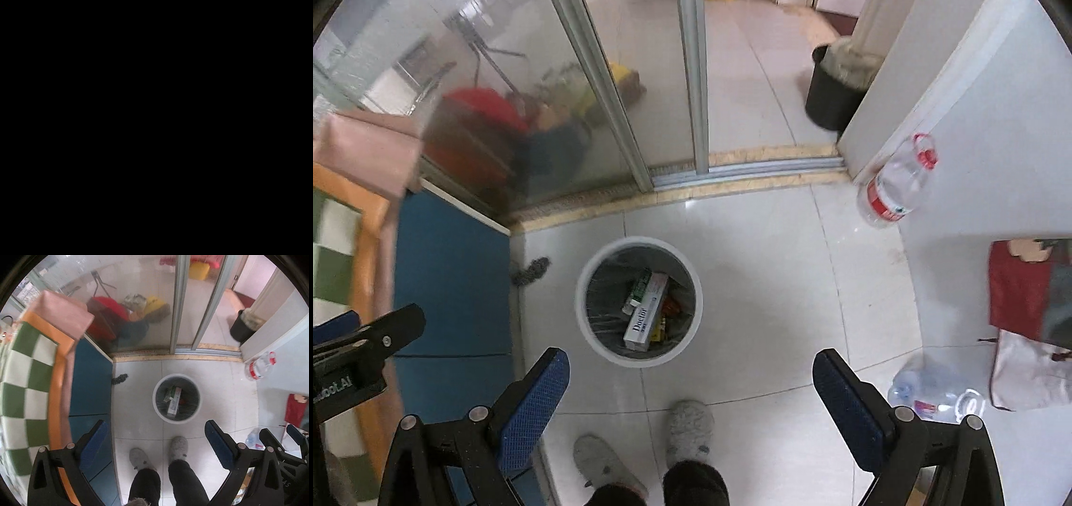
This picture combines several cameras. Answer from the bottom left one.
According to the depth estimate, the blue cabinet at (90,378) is 51.3 cm from the camera.
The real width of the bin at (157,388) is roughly 24.0 cm.
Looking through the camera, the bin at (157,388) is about 58.2 cm away.
